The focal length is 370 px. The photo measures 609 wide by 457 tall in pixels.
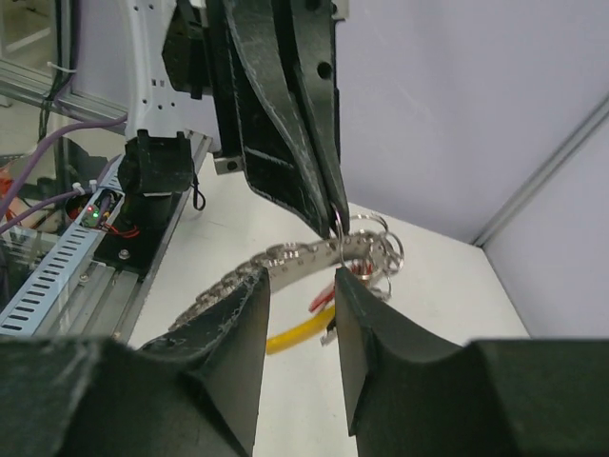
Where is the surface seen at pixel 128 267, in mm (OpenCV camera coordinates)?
(-230, 47, 479)

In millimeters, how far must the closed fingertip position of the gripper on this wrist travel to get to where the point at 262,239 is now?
484

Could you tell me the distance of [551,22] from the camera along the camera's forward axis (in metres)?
0.661

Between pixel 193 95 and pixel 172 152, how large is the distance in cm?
15.6

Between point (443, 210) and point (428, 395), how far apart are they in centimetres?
94.6

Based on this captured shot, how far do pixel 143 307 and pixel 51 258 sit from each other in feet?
0.425

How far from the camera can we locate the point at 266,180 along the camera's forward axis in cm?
20.7

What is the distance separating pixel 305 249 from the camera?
159mm

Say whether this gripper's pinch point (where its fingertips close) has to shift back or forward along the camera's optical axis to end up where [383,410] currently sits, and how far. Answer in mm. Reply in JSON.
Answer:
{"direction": "back", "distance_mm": 92}

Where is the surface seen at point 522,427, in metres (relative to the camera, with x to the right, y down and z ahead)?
(0.017, 0.016, 0.029)

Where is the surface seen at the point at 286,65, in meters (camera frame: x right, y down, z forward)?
(-0.009, -0.082, 0.182)

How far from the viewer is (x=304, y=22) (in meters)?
0.178

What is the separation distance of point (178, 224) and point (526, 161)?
2.518 feet

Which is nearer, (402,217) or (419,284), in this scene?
(419,284)

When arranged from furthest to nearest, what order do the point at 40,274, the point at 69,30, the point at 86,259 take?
the point at 69,30 → the point at 86,259 → the point at 40,274

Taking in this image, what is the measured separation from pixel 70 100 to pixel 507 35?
831 mm

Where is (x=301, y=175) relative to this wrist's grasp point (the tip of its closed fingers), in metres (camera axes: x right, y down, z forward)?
(-0.001, -0.043, 0.017)

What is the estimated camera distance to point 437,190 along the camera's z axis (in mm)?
892

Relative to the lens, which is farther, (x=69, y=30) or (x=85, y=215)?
(x=69, y=30)

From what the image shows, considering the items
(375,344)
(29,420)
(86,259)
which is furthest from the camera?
(86,259)

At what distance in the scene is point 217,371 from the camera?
61 millimetres

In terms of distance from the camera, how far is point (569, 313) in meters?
0.701

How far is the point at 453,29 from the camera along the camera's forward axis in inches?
26.28

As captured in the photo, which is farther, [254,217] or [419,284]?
[419,284]

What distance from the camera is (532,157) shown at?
0.834 m

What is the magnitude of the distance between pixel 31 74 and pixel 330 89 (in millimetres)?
790

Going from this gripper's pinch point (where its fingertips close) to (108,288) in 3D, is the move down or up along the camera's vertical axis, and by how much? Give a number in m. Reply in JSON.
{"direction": "down", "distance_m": 0.052}
